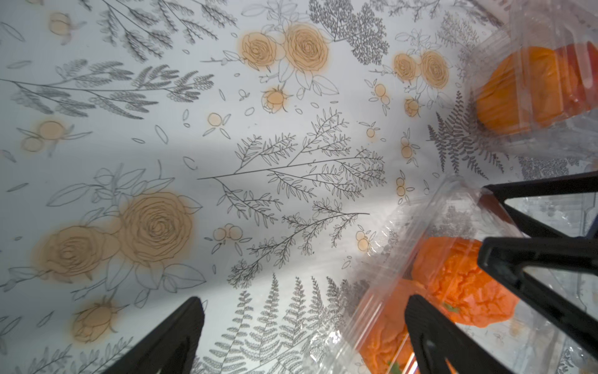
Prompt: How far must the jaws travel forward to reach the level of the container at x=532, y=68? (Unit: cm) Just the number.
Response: 15.3

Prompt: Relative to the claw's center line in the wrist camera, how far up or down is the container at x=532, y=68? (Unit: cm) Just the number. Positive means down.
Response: -9.2

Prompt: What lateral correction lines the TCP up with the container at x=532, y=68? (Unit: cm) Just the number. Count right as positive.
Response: 20.9

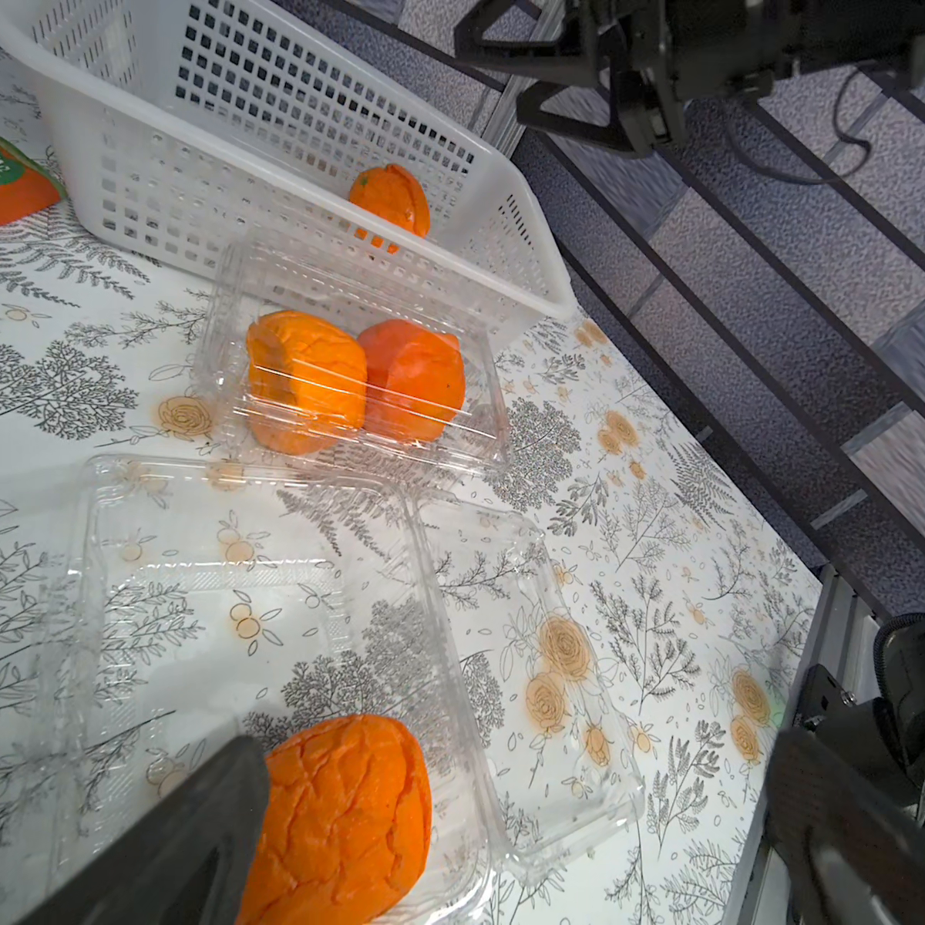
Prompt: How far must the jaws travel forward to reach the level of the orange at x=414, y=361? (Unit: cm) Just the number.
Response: 23.9

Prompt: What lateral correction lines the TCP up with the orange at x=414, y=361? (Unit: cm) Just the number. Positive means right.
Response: -5.8

